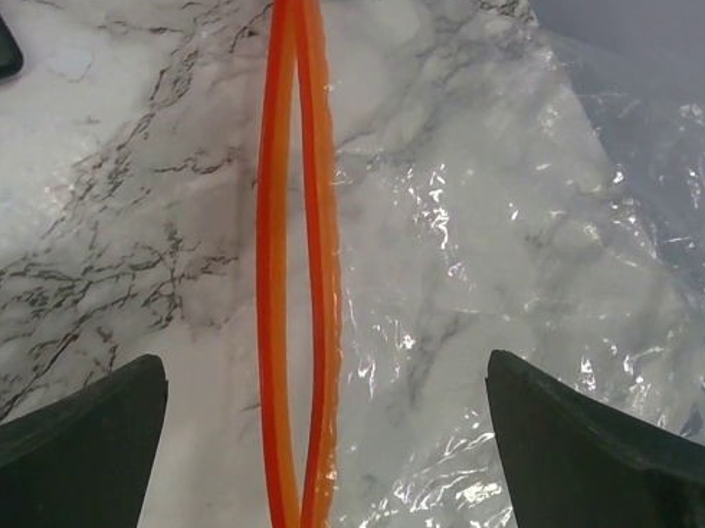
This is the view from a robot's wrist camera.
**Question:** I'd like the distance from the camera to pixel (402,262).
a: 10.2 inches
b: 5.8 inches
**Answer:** a

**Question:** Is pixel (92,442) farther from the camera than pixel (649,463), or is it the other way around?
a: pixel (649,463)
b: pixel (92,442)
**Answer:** b

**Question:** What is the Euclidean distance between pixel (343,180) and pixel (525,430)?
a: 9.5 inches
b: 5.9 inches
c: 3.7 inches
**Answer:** b

